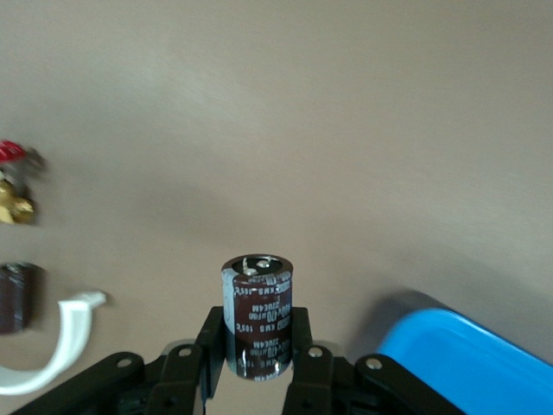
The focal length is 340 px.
farther of the capacitor at 256,312 and pixel 78,203:
Pixel 78,203
pixel 190,85 distance from lens:
285 mm
farther object (pixel 237,338 | pixel 198,308):
Pixel 198,308
pixel 22,302 range from camera:
311 mm
pixel 69,268 minus pixel 85,377 depth:
217 mm
